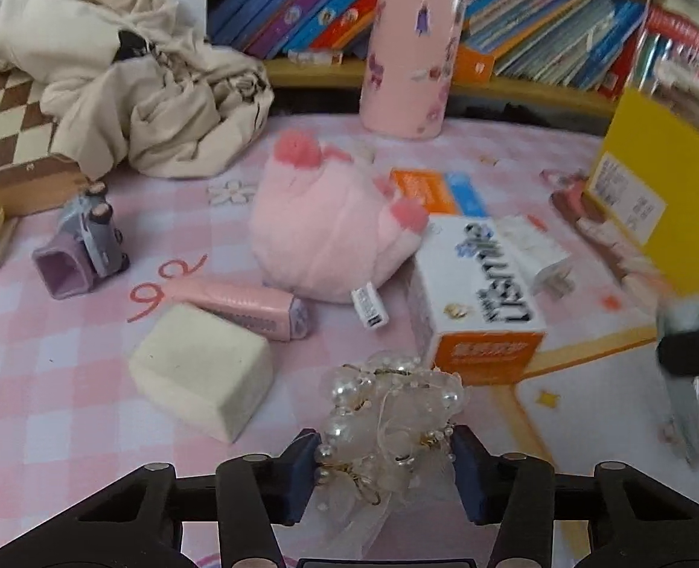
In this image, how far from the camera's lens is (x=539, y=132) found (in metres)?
0.522

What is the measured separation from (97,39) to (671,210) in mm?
469

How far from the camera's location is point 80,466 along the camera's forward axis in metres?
0.162

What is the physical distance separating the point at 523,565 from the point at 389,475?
8.0 cm

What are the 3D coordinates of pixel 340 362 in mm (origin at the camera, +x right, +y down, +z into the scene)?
(-5, 38, 219)

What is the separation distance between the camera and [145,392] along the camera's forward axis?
0.179 meters

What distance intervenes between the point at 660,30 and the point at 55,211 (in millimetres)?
889

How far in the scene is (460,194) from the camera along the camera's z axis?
27.5 centimetres

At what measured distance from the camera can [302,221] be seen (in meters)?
0.205

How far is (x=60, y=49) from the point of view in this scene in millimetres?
249

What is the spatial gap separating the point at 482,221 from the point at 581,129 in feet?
1.658

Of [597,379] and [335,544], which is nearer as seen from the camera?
[335,544]

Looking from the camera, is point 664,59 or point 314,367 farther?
point 664,59

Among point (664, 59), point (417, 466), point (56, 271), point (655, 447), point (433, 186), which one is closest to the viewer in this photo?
point (417, 466)

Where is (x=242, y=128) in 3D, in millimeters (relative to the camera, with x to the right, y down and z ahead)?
(-93, -134, 367)

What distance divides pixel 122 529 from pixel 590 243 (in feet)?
1.199

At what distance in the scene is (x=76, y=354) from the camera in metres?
0.207

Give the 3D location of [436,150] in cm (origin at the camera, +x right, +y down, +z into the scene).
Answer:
(8.2, -13.1, 42.1)

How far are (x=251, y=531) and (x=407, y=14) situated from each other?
40.5cm

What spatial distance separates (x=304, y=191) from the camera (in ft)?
0.671

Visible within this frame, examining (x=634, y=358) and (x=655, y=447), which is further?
(x=634, y=358)

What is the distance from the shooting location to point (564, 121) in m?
0.597

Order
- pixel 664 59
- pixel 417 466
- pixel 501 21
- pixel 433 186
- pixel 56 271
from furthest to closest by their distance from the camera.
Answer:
pixel 664 59 → pixel 501 21 → pixel 433 186 → pixel 56 271 → pixel 417 466
